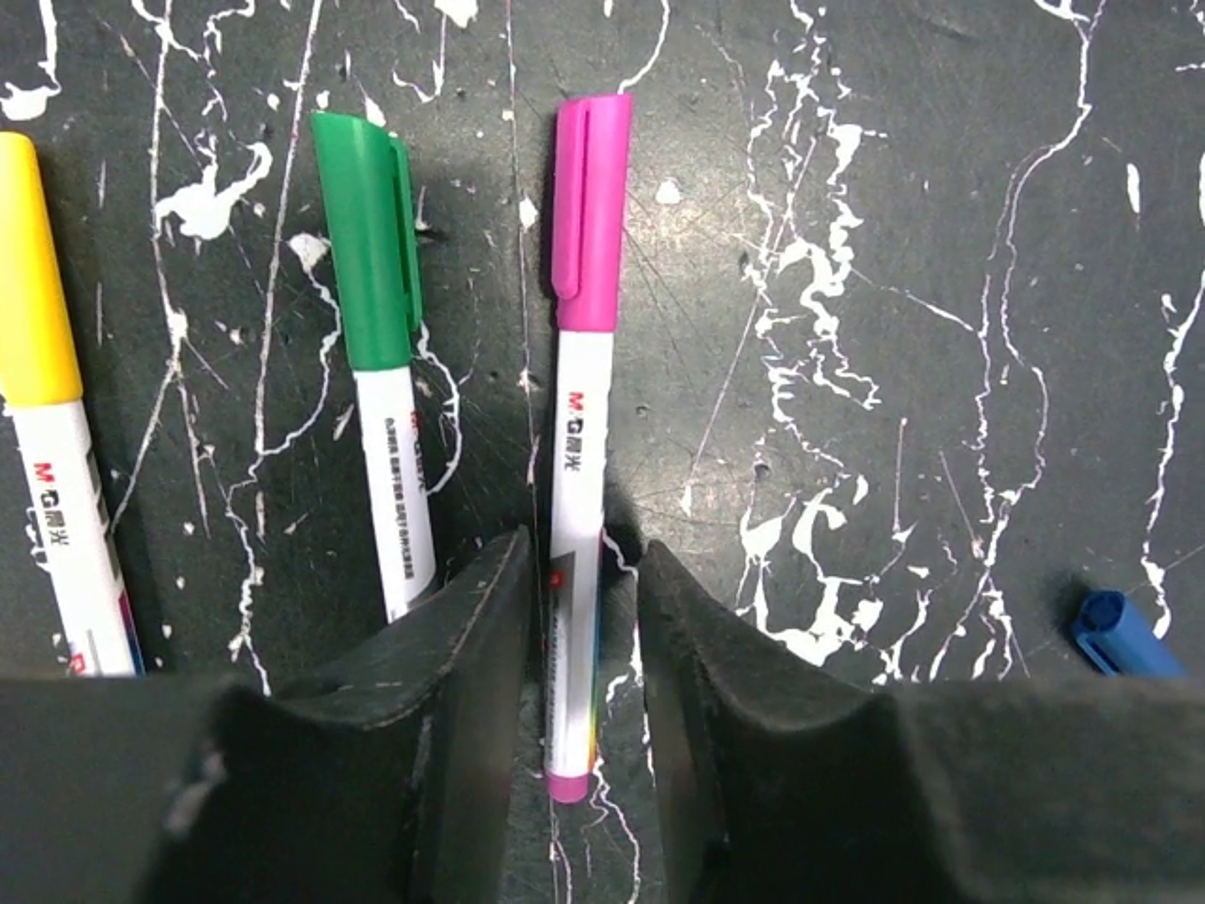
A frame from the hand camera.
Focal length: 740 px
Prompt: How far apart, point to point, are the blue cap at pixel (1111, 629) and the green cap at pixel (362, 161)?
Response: 18.7 centimeters

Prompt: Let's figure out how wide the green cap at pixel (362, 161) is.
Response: 1.4 centimeters

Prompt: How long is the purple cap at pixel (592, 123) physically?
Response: 3.9 centimeters

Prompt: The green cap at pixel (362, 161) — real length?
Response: 4.1 centimeters

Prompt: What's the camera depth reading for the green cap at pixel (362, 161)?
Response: 11.9 centimeters

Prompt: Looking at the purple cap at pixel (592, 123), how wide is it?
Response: 1.2 centimeters

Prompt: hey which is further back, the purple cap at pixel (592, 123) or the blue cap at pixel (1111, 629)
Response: the blue cap

